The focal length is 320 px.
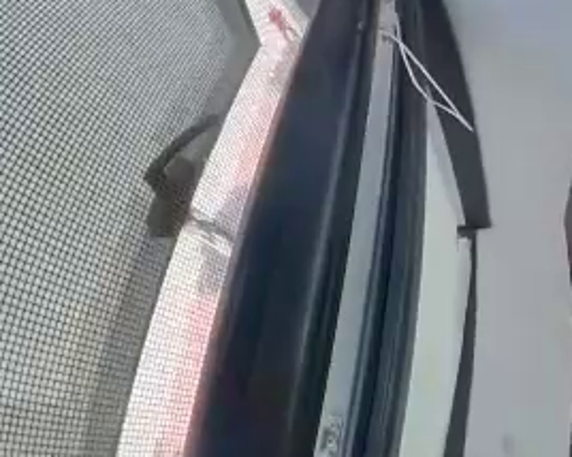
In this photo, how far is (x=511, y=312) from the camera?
842 millimetres

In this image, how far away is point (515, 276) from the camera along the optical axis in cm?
89.1

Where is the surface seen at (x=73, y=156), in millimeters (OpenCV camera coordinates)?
(-227, -85, 322)

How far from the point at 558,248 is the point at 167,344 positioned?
1135 millimetres

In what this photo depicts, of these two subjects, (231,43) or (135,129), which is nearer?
(135,129)

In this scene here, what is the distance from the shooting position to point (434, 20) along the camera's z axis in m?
0.540

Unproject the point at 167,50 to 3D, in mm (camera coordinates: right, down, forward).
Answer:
(-172, -266, 452)

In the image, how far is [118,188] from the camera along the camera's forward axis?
1.255 ft

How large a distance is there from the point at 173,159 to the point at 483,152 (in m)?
0.752

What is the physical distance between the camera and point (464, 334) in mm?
884

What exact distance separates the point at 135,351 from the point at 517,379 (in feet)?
3.201

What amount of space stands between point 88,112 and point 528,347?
1127 mm

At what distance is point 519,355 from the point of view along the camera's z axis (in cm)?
76.3

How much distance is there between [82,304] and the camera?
326 mm

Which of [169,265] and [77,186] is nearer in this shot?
[77,186]

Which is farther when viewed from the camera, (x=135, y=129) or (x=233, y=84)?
(x=233, y=84)

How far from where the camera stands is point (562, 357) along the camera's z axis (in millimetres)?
692

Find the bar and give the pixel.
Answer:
(325, 144)
